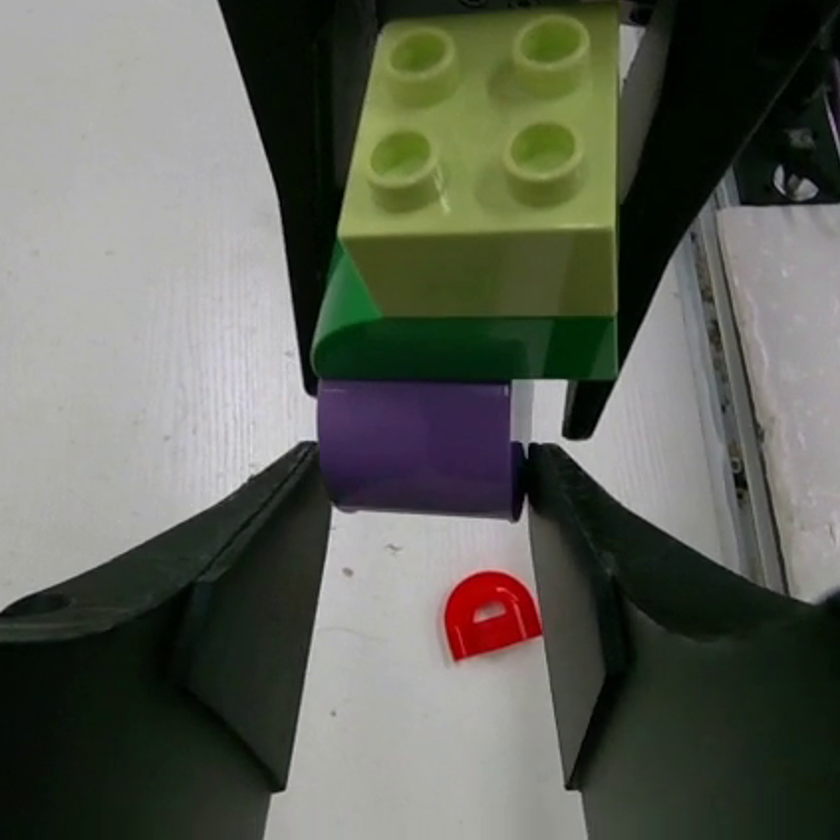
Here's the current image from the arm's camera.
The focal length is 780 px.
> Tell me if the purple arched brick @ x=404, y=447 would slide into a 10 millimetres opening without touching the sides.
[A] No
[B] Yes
[A]
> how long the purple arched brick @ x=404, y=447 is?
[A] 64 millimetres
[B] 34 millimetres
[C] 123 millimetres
[B]
